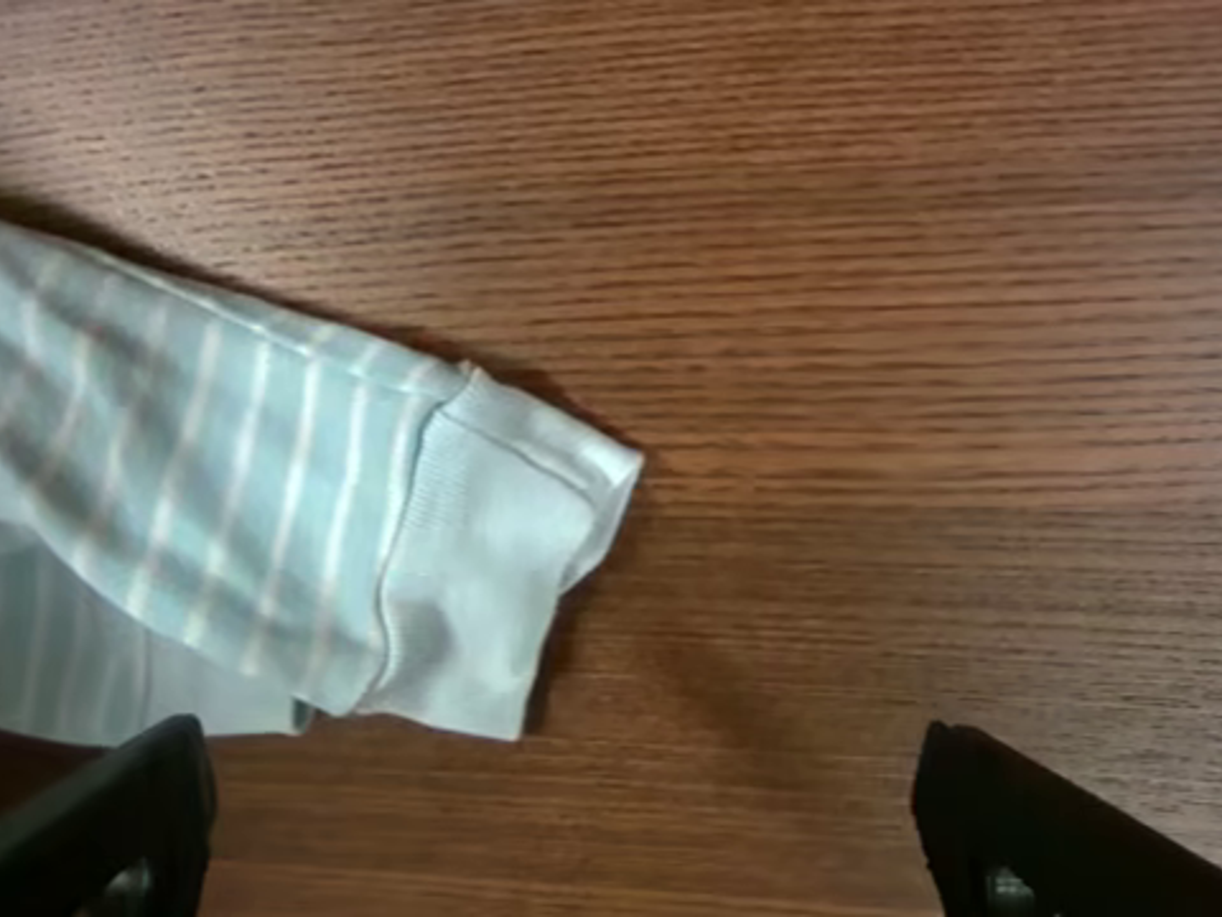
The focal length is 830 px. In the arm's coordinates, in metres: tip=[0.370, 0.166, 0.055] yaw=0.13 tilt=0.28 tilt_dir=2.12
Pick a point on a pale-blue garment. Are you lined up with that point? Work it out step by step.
Pale-blue garment: pixel (159, 505)
Where the gripper would land: (623, 579)
Gap right in the image ≈ -0.094 m
Gap up in the image ≈ 0.011 m
Image right, in the arm's axes = (cos(yaw), sin(yaw)) = (cos(0.13), sin(0.13)) = (0.992, 0.130)
Image up, in the arm's axes = (-sin(yaw), cos(yaw)) = (-0.130, 0.992)
Move = gap right × image right + gap up × image up = -0.094 × (0.992, 0.130) + 0.011 × (-0.130, 0.992) = (-0.095, -0.001) m
Goal = tip + move = (0.370, 0.166) + (-0.095, -0.001) = (0.275, 0.165) m
Distance to move = √((-0.095)² + (-0.001)²) = 0.095 m
Lined up (within 0.02 m)? 0.095 ≥ 0.02, so no
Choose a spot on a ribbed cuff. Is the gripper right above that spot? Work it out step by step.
Ribbed cuff: pixel (525, 480)
Where the gripper would land: (623, 579)
Gap right in the image ≈ -0.019 m
Gap up in the image ≈ 0.020 m
Image right, in the arm's axes = (cos(yaw), sin(yaw)) = (cos(0.13), sin(0.13)) = (0.992, 0.130)
Image up, in the arm's axes = (-sin(yaw), cos(yaw)) = (-0.130, 0.992)
Move = gap right × image right + gap up × image up = -0.019 × (0.992, 0.130) + 0.020 × (-0.130, 0.992) = (-0.021, 0.017) m
Goal = tip + move = (0.370, 0.166) + (-0.021, 0.017) = (0.349, 0.183) m
Distance to move = √((-0.021)² + 0.017²) = 0.027 m
Lined up (within 0.02 m)? 0.027 ≥ 0.02, so no
